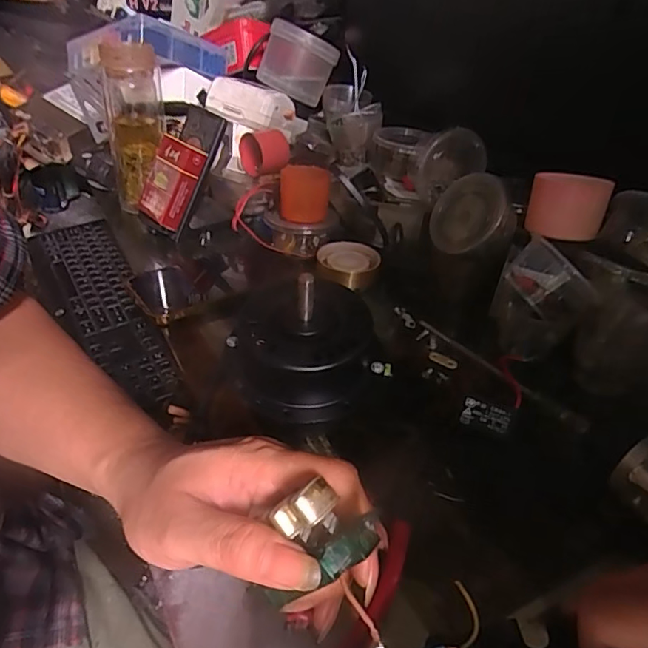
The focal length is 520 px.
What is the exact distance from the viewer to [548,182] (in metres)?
0.48

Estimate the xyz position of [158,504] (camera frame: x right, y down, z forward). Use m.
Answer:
(-0.077, 0.084, 0.235)

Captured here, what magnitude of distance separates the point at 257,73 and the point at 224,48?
0.06 m

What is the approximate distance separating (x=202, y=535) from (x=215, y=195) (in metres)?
0.52

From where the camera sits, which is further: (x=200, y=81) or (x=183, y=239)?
(x=200, y=81)

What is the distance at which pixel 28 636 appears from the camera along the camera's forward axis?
16.07 inches

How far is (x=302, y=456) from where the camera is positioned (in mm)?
232

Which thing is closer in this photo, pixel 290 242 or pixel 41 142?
pixel 290 242

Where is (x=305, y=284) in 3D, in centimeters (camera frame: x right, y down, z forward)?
(-1.2, -2.3, 31.1)

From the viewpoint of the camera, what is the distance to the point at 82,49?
0.68m

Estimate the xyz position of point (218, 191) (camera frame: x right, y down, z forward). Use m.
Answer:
(-0.132, -0.165, 0.649)

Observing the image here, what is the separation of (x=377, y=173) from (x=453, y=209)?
138 millimetres

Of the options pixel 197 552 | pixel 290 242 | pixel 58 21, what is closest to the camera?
pixel 197 552

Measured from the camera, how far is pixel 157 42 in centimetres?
61.7

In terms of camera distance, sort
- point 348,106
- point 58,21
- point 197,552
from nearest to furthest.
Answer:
point 197,552, point 348,106, point 58,21

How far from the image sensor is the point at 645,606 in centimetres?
18.3

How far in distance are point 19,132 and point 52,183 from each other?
132 mm

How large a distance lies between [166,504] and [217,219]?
0.44m

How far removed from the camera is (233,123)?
1.969 ft

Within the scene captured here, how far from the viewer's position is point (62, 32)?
3.283 ft

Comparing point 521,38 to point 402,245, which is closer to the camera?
point 402,245

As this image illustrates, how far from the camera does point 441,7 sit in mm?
898

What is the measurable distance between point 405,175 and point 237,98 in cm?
21.5
